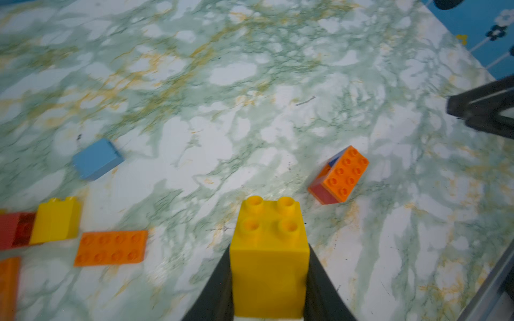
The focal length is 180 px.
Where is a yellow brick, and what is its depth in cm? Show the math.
Position in the image: (270, 253)
Opposite edges: (230, 256), (308, 258)
Size in pixels = √((308 - 230)² + (258 - 256)²) = 78 px
True size ≈ 3.4 cm
Depth = focal length × true size / size in pixels = 180 × 3.4 / 78 = 7.8 cm
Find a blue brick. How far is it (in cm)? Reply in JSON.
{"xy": [99, 158], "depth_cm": 21.9}
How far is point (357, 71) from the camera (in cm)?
35.9
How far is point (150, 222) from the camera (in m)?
0.221
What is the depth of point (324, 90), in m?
0.330
